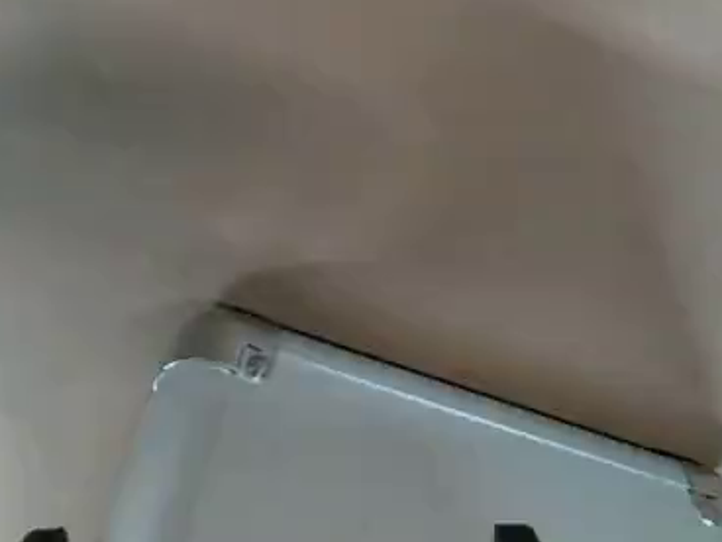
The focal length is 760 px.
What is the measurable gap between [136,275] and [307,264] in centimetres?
4.4

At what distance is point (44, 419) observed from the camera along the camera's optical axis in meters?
0.230

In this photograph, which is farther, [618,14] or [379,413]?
[379,413]

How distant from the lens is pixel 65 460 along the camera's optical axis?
244 millimetres

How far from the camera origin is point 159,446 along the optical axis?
15.3 centimetres

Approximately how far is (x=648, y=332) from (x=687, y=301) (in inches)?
0.49

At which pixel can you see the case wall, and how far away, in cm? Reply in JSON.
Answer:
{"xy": [448, 525], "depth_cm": 16.4}

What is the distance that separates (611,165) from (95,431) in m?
0.168

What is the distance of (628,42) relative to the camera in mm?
139

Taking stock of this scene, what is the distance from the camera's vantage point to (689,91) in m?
0.144

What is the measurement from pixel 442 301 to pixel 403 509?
0.050m

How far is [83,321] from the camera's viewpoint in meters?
0.200

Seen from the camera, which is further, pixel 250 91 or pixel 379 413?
pixel 379 413

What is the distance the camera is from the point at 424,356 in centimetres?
19.6

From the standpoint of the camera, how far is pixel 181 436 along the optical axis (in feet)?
0.509

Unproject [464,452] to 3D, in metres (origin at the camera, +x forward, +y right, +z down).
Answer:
(0.179, 0.024, 0.043)

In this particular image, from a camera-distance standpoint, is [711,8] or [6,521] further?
[6,521]

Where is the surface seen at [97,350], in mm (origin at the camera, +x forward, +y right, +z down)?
(207, -73, 22)
